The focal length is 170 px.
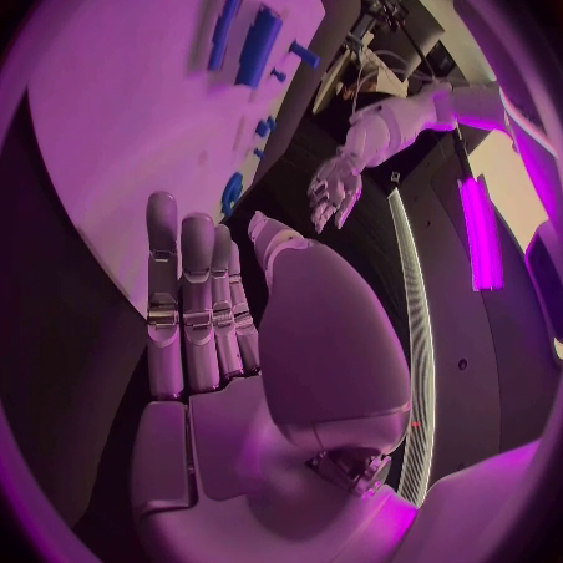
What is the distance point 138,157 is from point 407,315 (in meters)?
2.27

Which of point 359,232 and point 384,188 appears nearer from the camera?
point 359,232

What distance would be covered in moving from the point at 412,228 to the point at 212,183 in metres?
2.71

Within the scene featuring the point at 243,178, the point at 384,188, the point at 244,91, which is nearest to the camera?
the point at 244,91

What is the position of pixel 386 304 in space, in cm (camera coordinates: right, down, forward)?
(101.0, 18.1, 143.1)

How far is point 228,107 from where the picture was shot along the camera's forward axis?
143mm

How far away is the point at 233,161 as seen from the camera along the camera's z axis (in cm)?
24.8

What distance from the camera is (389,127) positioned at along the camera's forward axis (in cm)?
25.9

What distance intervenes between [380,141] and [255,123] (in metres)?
0.25

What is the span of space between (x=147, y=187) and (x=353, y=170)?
365 mm

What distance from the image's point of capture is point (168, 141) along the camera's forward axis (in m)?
0.10

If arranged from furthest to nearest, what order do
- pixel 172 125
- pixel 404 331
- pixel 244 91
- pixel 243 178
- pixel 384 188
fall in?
pixel 384 188 > pixel 404 331 > pixel 243 178 > pixel 244 91 > pixel 172 125

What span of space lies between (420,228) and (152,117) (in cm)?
271.2

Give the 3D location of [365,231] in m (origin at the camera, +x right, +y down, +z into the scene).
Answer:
(0.916, -0.433, 1.666)

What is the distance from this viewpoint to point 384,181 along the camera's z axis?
8.377 feet

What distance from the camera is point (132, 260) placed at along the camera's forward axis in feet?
0.40

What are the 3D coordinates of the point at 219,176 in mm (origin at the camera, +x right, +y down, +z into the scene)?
(-96, -132, 232)

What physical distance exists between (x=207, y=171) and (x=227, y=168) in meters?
0.06

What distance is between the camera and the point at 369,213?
1.90 metres

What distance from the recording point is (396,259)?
193.2 cm

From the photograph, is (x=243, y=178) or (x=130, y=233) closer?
(x=130, y=233)

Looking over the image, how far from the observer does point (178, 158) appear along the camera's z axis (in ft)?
0.40

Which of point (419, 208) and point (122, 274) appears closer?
point (122, 274)
